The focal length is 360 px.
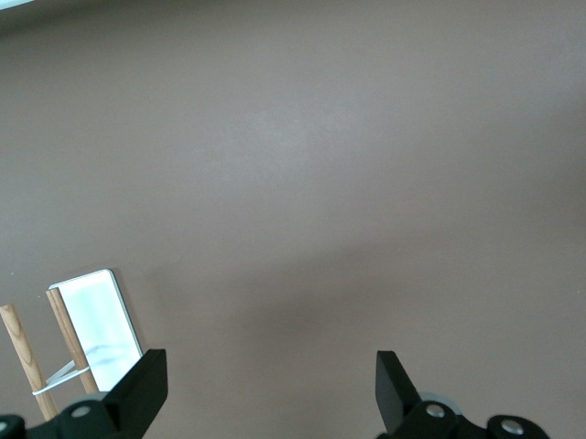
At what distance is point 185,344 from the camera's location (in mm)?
580

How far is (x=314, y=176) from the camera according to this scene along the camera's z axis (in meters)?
0.549

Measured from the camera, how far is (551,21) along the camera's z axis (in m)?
0.519

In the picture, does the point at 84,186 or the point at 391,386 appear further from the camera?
the point at 84,186

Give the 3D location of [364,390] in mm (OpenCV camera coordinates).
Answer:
(114, 276, 582)

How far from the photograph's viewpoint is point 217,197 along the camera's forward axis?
1.821 ft

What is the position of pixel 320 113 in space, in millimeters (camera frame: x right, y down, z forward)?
(37, -167, 539)

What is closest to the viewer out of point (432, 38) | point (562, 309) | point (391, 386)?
point (391, 386)

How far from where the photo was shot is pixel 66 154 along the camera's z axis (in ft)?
1.813

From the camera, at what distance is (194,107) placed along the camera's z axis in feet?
1.778

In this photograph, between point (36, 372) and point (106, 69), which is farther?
point (106, 69)

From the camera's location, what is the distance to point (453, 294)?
563mm

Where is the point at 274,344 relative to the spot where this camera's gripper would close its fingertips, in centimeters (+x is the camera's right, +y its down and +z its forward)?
(-2.5, 13.5, 41.2)

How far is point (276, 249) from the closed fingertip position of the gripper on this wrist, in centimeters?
39.8

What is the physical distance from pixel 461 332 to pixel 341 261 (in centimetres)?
22.9

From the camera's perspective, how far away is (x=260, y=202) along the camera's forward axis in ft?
1.820

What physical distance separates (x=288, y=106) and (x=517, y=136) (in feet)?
1.155

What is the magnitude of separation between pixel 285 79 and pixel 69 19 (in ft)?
1.111

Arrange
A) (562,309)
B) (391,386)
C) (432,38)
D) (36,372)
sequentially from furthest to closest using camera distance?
(562,309) > (432,38) > (36,372) > (391,386)

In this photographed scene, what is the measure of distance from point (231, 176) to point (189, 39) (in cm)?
21.4

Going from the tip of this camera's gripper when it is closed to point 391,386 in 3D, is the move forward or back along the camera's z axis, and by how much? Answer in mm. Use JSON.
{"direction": "back", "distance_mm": 41}

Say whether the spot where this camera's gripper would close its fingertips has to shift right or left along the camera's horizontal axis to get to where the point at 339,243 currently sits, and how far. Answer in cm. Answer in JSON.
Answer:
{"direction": "right", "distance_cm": 7.8}

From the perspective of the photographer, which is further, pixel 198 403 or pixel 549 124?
pixel 198 403

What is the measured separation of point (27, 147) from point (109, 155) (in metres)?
0.130

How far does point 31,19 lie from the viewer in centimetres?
53.2

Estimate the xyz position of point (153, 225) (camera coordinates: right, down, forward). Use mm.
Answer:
(-226, 3, 561)

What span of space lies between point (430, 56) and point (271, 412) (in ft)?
2.029
